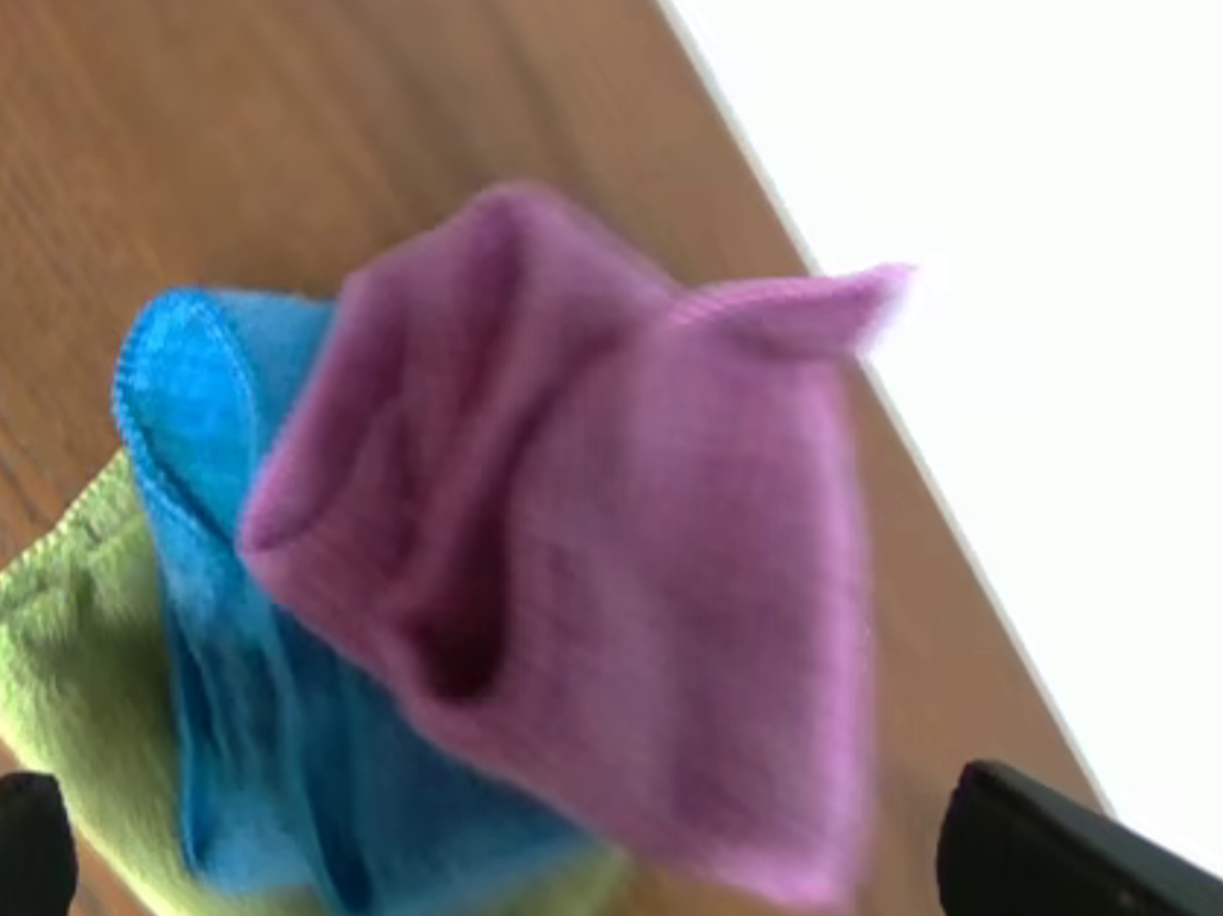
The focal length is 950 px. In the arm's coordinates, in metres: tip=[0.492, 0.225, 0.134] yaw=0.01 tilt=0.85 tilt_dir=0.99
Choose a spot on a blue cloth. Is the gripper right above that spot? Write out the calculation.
Blue cloth: pixel (337, 809)
Going straight down, the gripper lands at: (219, 755)
Gap right in the image ≈ 0.021 m
Gap up in the image ≈ -0.009 m
Image right, in the arm's axes = (cos(yaw), sin(yaw)) = (cos(0.01), sin(0.01)) = (1.000, 0.010)
Image up, in the arm's axes = (-sin(yaw), cos(yaw)) = (-0.010, 1.000)
Move = gap right × image right + gap up × image up = 0.021 × (1.000, 0.010) + (-0.009) × (-0.010, 1.000) = (0.021, -0.009) m
Target = tip + move = (0.492, 0.225) + (0.021, -0.009) = (0.513, 0.216) m
Length of the move = √(0.021² + (-0.009)²) = 0.023 m
Lined up (within 0.02 m)? 0.023 ≥ 0.02, so no
